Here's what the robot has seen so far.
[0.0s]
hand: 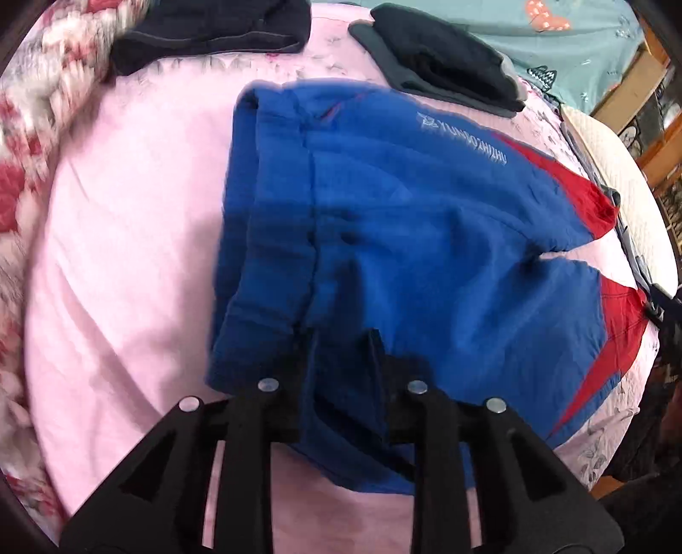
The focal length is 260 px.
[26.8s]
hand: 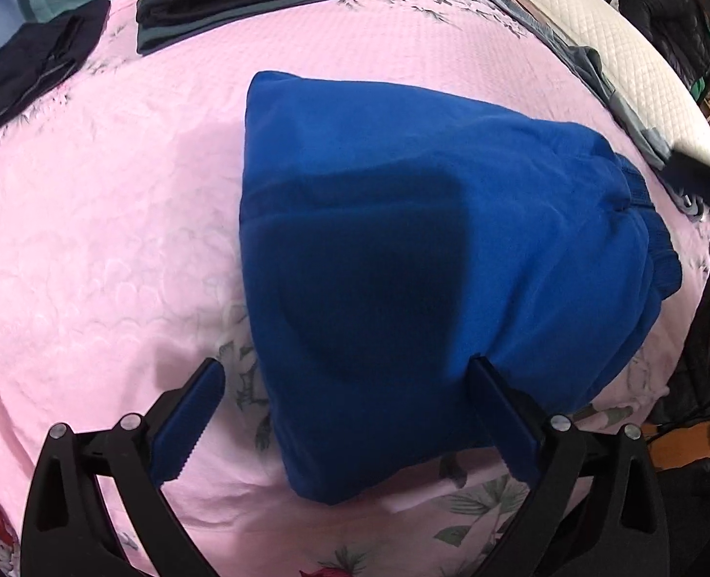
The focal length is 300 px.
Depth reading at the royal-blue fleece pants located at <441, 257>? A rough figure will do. Roughly 11 cm
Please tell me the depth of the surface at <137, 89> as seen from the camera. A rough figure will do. Roughly 17 cm
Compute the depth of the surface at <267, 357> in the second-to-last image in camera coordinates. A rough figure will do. Roughly 11 cm
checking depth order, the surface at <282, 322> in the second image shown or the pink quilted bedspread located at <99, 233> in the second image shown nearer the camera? The surface at <282, 322> in the second image shown
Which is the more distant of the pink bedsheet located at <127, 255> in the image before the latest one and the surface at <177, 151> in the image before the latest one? The surface at <177, 151> in the image before the latest one
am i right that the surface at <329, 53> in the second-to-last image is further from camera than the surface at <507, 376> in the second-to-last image Yep
